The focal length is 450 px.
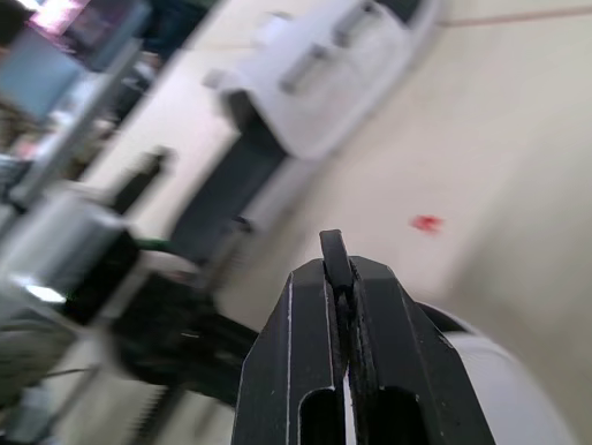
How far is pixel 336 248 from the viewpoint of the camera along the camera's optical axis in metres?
0.10

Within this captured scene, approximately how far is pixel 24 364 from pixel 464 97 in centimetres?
27.4

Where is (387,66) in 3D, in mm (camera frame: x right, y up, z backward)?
(52, 89, -261)

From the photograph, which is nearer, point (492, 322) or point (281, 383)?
point (281, 383)

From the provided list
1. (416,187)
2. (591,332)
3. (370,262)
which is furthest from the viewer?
(416,187)

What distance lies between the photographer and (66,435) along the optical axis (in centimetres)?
30.6

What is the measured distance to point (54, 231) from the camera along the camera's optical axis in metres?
0.16

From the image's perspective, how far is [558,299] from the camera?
14.6cm

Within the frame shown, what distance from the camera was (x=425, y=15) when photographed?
28.1 cm

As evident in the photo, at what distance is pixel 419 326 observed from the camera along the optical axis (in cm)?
7.2

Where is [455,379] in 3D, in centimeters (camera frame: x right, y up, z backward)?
(2.3, -2.3, -6.5)

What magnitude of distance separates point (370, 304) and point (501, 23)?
0.23m

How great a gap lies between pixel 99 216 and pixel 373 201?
12.7 cm

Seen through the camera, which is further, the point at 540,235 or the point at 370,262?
the point at 540,235

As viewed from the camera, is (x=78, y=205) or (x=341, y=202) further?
(x=341, y=202)

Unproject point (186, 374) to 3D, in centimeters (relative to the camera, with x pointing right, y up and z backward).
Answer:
(-4.8, -6.6, -19.5)

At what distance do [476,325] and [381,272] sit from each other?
9.1cm

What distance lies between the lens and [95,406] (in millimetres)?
302

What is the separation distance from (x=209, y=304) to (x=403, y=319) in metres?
0.15

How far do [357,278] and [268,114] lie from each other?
182 mm

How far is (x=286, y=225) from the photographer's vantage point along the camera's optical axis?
0.868ft

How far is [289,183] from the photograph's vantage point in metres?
0.27

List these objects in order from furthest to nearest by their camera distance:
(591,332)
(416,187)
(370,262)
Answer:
(416,187) > (591,332) > (370,262)
